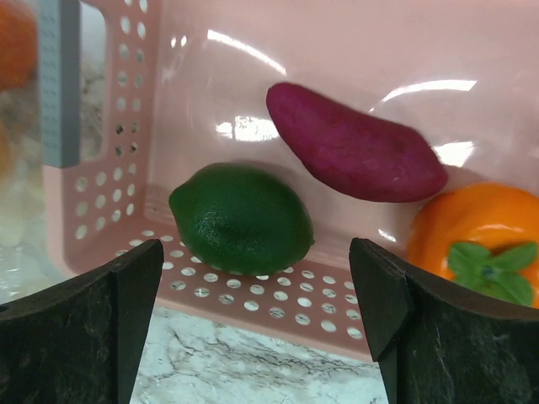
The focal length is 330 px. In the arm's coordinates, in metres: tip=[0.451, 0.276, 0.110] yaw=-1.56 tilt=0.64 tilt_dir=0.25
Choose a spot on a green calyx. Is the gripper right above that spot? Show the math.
Green calyx: at (483, 273)
Going straight down, the gripper lands at: (268, 220)
Gap right in the image ~ 0.113 m
Gap up in the image ~ -0.023 m
Image right, in the arm's axes = (cos(yaw), sin(yaw)) = (cos(-1.56), sin(-1.56)) = (0.011, -1.000)
Image up, in the arm's axes = (-sin(yaw), cos(yaw)) = (1.000, 0.011)
Move = gap right * image right + gap up * image up = 0.113 * (0.011, -1.000) + (-0.023) * (1.000, 0.011) = (-0.022, -0.113) m
New position = tip + move = (0.451, 0.276) + (-0.022, -0.113) = (0.429, 0.163) m
Distance to move = sqrt((-0.022)**2 + (-0.113)**2) = 0.115 m
Lined up (within 0.02 m)? 0.115 >= 0.02, so no
